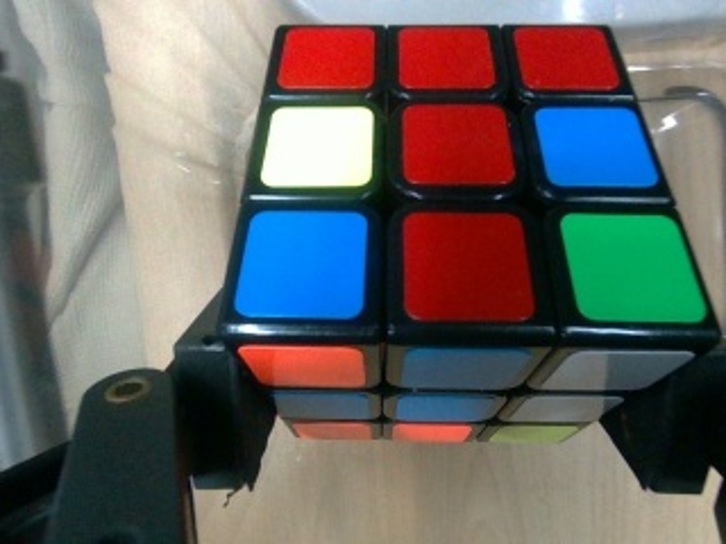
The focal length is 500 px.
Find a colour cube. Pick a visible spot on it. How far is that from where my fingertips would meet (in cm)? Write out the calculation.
Where the fingertips would meet: at (419, 300), depth ≈ 11.2 cm
Colour cube: at (466, 295), depth ≈ 6.4 cm
Forward = object depth - fingertip depth = 6.4 - 11.2 = -4.8 cm
Right of the fingertips ≈ 0.2 cm
Down from the fingertips ≈ -0.3 cm
Straight-line distance = √(forward² + right² + down²) = √((-4.8)² + 0.2² + (-0.3)²) = 4.8 cm
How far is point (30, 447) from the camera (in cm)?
23.2
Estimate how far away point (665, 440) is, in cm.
7.1
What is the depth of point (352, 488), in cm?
19.8
